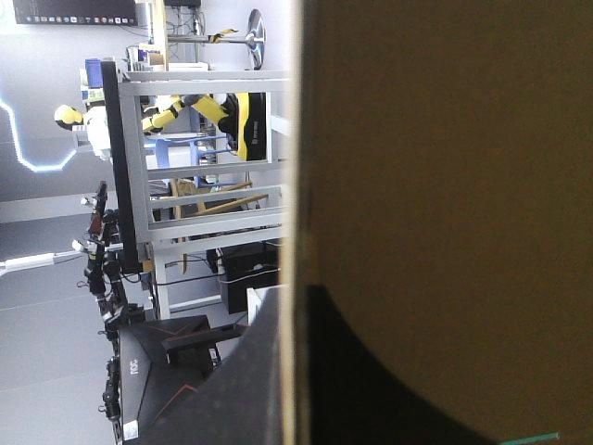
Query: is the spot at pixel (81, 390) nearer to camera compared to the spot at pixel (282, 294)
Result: No.
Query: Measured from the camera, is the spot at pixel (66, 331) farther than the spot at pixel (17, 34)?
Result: No.
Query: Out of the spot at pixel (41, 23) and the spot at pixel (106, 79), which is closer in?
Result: The spot at pixel (106, 79).
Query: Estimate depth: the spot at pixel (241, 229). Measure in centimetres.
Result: 194 centimetres.
